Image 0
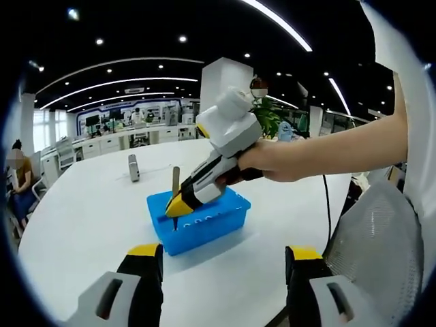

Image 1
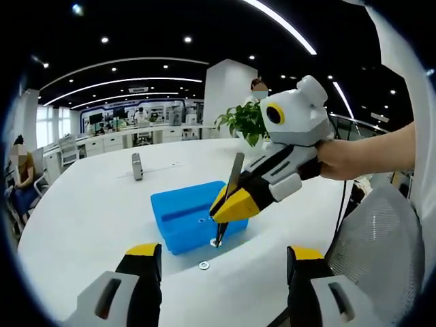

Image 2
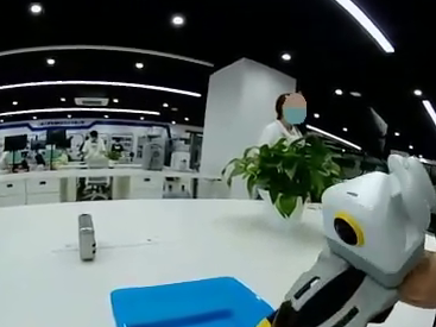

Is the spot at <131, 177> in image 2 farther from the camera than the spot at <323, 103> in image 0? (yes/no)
No
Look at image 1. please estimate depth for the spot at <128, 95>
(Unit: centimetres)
366.0 cm
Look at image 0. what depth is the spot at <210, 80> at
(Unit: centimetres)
283.3 cm
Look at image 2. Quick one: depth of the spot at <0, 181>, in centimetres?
183.7 cm
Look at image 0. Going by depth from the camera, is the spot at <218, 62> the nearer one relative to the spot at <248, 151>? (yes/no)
No
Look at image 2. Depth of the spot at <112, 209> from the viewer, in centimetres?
86.4 cm
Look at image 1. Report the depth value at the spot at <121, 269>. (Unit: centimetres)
5.6 cm
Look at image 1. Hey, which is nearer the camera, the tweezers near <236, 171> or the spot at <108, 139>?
The tweezers near <236, 171>
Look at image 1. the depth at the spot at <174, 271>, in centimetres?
16.6 cm
